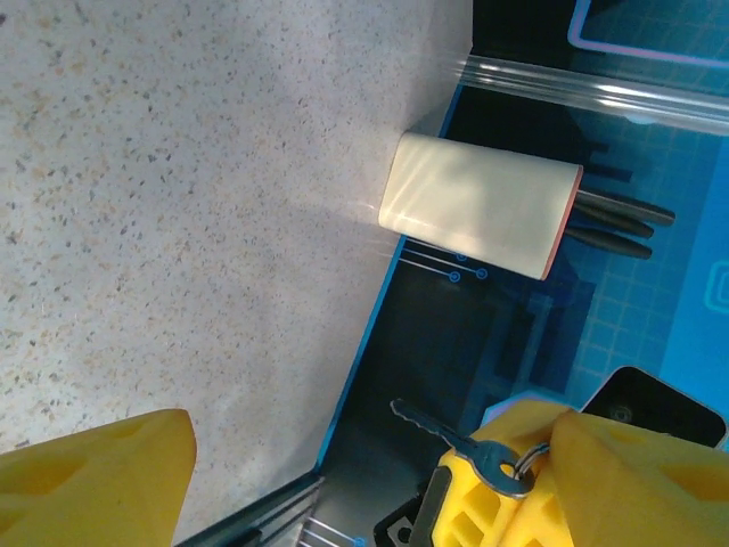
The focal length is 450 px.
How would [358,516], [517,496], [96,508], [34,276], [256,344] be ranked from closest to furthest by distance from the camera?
[96,508] < [517,496] < [34,276] < [256,344] < [358,516]

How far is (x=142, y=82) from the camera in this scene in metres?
0.18

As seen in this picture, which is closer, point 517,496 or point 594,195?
point 517,496

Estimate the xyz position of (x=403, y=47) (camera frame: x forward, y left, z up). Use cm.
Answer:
(44.3, -4.0, 22.7)

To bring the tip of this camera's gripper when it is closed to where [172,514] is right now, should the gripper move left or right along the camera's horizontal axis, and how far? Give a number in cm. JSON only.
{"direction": "left", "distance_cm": 3.9}

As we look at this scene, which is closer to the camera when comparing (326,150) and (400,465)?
(326,150)

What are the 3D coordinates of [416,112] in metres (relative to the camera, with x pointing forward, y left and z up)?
(0.551, -0.065, 0.200)

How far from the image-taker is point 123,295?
20.6cm

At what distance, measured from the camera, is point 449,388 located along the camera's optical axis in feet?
2.24

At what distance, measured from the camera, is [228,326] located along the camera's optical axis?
300 millimetres

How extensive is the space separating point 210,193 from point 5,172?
103 mm

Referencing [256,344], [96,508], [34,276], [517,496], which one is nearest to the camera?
[96,508]

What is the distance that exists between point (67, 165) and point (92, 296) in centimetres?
5.8

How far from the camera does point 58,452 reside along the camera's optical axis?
0.233ft

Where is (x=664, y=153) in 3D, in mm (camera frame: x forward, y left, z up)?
(696, -476, 190)

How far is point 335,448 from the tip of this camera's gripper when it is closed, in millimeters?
650

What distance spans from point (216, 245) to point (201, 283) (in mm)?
24

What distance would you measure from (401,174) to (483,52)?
1.271 feet

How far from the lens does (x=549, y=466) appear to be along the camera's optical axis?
0.310 ft

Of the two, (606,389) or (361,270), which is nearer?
(606,389)

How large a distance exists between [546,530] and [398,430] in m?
0.62

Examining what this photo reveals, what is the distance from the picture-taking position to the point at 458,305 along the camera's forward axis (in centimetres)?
70.9

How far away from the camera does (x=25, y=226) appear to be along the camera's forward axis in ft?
0.51

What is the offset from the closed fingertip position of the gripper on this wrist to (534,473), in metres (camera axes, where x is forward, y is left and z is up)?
(0.004, -0.036, -0.010)

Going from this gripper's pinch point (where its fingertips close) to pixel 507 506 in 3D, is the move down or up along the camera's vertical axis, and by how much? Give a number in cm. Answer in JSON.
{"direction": "down", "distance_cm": 1.9}

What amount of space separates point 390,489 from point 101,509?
671mm

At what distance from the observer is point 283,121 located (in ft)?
0.93
